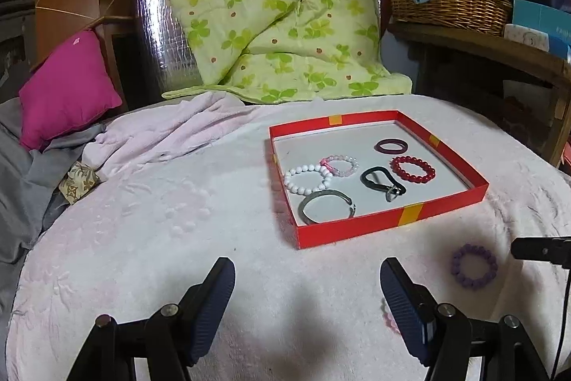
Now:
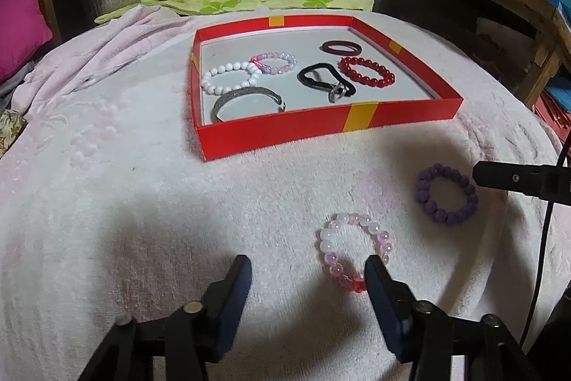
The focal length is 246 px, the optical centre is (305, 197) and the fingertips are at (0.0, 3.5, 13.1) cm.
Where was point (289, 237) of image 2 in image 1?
[363, 303]
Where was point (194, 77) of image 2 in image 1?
[277, 175]
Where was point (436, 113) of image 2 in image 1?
[468, 200]
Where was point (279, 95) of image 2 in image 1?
[349, 197]
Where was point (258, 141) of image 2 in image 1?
[338, 236]
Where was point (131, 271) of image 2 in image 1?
[242, 324]
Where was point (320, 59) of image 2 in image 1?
[376, 161]
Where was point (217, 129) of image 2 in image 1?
[310, 229]
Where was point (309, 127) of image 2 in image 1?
[374, 225]
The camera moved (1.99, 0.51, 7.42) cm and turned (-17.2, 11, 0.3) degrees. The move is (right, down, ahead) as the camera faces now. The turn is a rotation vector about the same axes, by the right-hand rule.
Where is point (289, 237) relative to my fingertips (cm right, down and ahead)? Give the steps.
In image 1: (363, 303)
Lens distortion: too large to triangulate
Depth by eye ≈ 14.6 cm
Right of the camera = (x − centre x) × depth ÷ focal length = (289 − 305) × 14.6 ÷ 246 = -0.9 cm
Down from the camera = (y − centre y) × depth ÷ focal length = (237 − 197) × 14.6 ÷ 246 = 2.4 cm
Offset = (right, down, depth) − fingertips = (-0.9, 2.4, 14.6) − (0.0, 3.5, 13.1) = (-0.9, -1.1, 1.5) cm
Would closing now pinch that exact spot? no
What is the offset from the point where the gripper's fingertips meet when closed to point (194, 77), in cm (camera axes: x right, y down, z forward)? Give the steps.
In image 1: (277, 175)
Lens distortion: too large to triangulate
Depth by eye ≈ 20.4 cm
Right of the camera ≈ -10.9 cm
Down from the camera ≈ -11.8 cm
Offset = (right, down, depth) − fingertips = (-10.9, -11.8, 20.4) − (0.0, 3.5, 13.1) = (-10.9, -15.3, 7.3) cm
Would closing now pinch that exact spot? no
